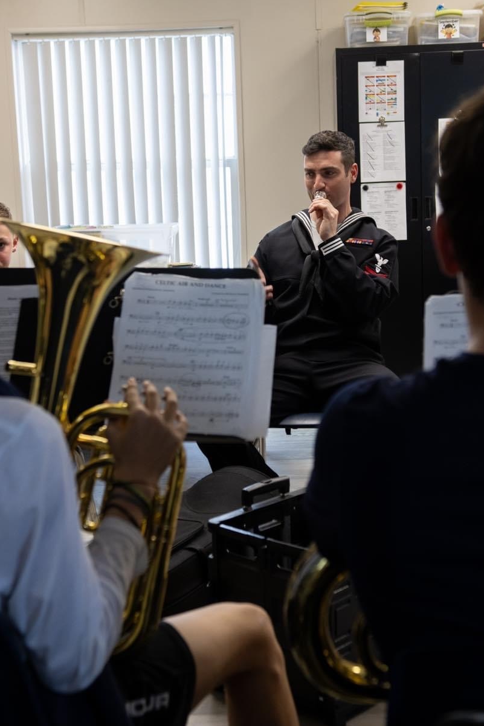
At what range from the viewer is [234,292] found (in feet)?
4.80

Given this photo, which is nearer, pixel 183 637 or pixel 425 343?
pixel 183 637

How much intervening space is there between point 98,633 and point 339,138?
2814 millimetres

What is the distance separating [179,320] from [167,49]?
12.7 ft

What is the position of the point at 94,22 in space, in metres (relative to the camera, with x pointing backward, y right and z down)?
(-4.81, -0.88, -2.02)

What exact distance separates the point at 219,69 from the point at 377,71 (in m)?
1.00

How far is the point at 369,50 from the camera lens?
4412 mm

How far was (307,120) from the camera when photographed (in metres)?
4.82

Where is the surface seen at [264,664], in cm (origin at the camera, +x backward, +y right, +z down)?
(-125, 3, 46)

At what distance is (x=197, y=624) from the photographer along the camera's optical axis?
3.89 ft

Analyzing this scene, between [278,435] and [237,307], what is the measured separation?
3017mm

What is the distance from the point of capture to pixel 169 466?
1.16 meters

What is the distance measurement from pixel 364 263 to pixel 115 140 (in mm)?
2385

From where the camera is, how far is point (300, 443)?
4.23 meters

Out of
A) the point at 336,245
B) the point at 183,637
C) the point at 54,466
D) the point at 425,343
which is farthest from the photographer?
the point at 336,245

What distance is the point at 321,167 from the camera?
3.31 meters

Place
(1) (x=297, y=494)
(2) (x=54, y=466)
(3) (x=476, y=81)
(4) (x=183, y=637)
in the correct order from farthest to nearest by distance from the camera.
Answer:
(3) (x=476, y=81)
(1) (x=297, y=494)
(4) (x=183, y=637)
(2) (x=54, y=466)

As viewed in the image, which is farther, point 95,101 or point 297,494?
point 95,101

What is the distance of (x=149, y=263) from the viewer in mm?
3059

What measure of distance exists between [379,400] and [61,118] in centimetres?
464

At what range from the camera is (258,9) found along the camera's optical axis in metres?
4.74

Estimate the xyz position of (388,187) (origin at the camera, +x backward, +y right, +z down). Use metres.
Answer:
(-4.51, 0.82, -0.98)
